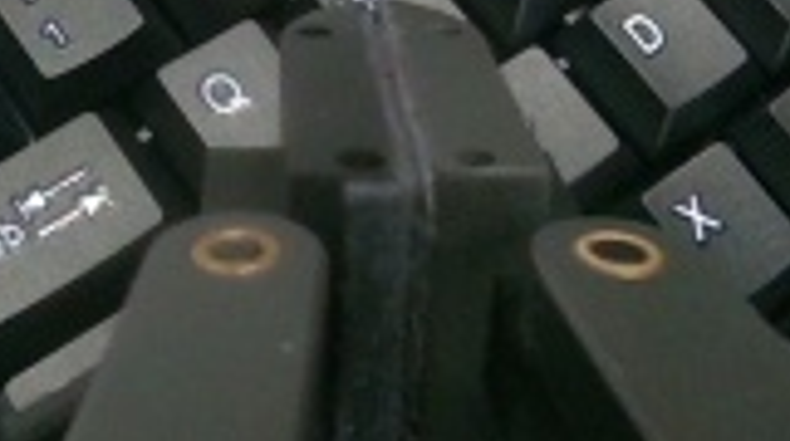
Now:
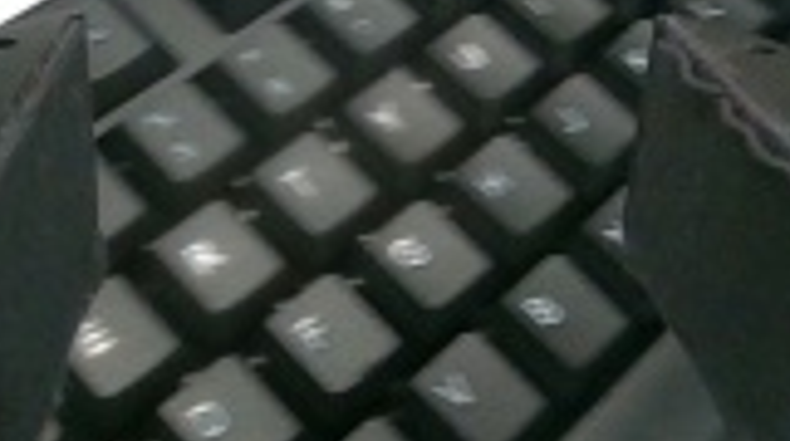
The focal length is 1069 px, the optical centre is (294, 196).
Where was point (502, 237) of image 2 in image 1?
out of view
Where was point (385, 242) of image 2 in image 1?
out of view
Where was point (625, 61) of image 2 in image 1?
out of view
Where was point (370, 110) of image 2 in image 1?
out of view
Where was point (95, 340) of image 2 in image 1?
out of view
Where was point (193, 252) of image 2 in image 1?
out of view
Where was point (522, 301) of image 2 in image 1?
out of view
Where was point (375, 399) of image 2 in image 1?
out of view
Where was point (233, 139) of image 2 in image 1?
out of view
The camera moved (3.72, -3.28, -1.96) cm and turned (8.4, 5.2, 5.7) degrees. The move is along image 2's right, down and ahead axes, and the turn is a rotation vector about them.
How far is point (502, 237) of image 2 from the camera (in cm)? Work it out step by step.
Match in image 1: out of view, so can't triangulate
Estimated depth ≈ 15.9 cm
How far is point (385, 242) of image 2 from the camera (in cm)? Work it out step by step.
Match in image 1: out of view, so can't triangulate
Estimated depth ≈ 15.4 cm
